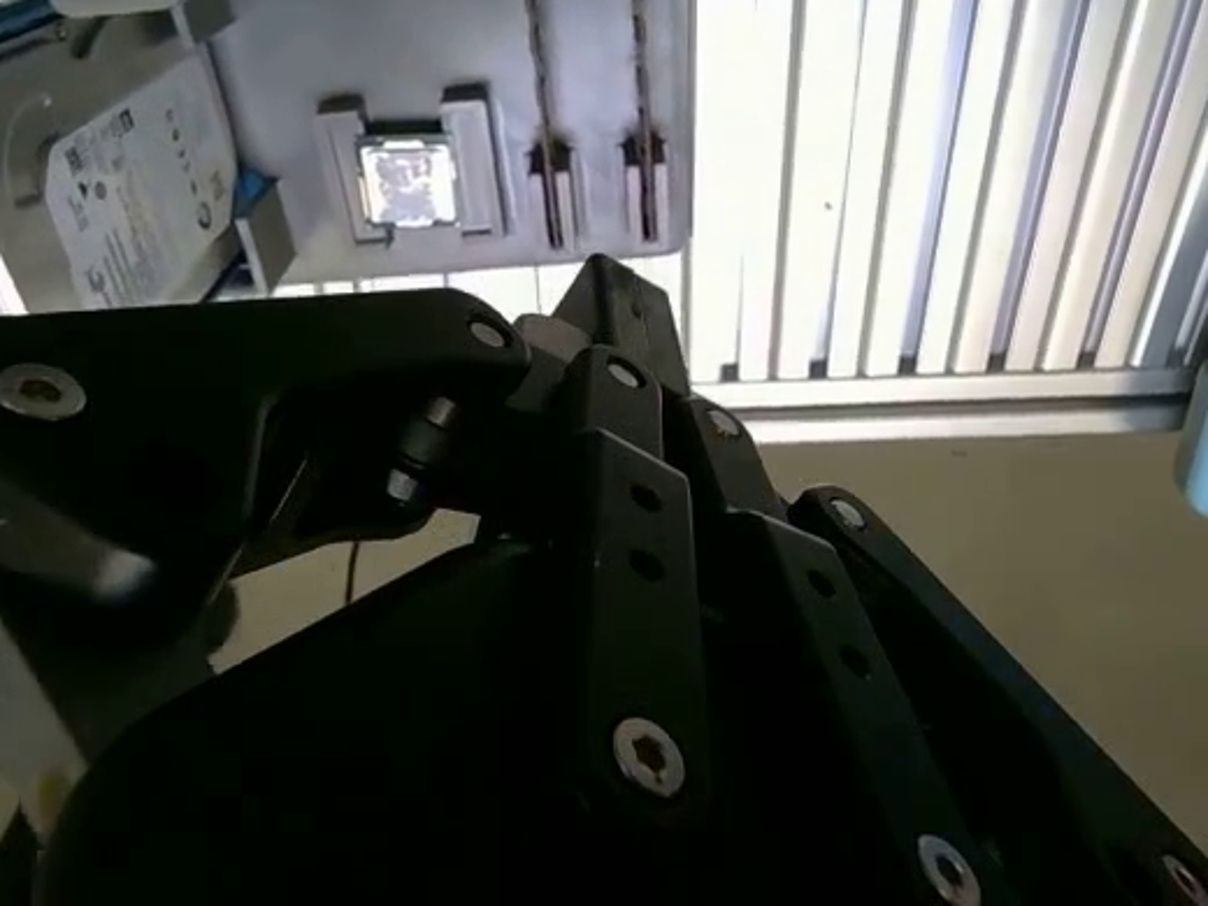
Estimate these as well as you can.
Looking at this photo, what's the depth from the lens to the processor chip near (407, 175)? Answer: 346 millimeters
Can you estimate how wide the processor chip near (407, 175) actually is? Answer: 35 millimeters
